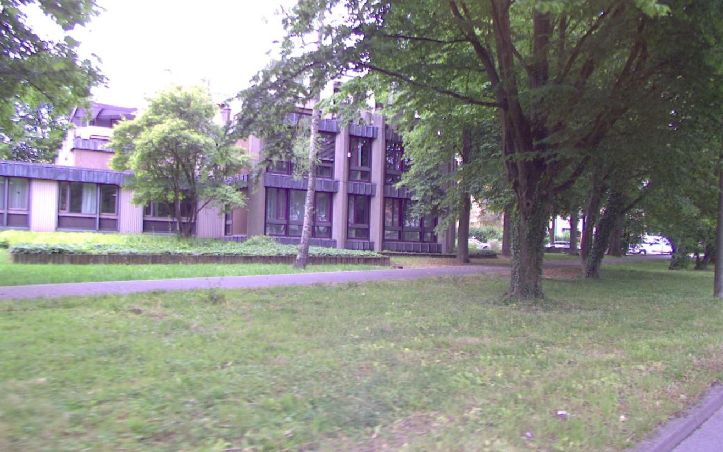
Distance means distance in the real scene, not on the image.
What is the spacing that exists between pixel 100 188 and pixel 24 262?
1110 centimetres

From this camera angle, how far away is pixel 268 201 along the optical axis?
91.7 feet

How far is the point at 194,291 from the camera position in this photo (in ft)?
37.1

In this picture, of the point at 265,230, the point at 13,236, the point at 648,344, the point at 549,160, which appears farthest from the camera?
the point at 265,230

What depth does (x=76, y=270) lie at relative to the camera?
16.1 meters

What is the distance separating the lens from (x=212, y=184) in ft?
87.1

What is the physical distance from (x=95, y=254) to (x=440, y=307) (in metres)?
13.0

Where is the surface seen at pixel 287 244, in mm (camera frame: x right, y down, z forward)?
(-3871, 911, 28088)

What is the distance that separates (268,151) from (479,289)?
24.4 feet

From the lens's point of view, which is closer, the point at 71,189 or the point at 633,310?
the point at 633,310

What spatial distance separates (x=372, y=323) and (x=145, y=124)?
18.4 metres

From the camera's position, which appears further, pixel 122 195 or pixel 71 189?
pixel 71 189

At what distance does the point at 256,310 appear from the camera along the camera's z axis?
1013 centimetres

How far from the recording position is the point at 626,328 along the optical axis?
932cm

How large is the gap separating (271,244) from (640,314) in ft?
52.1

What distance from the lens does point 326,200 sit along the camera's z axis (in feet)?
98.6

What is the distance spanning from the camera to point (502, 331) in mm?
8791

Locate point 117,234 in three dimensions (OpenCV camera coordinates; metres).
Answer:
(-11.74, 0.40, 25.07)

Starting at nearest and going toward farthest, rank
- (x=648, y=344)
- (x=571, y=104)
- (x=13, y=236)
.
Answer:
(x=648, y=344), (x=571, y=104), (x=13, y=236)

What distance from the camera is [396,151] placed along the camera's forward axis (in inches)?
1278

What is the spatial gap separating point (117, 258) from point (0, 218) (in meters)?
11.0

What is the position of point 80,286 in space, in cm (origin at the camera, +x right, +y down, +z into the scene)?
(-655, 137, 1203)

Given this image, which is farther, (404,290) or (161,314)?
(404,290)
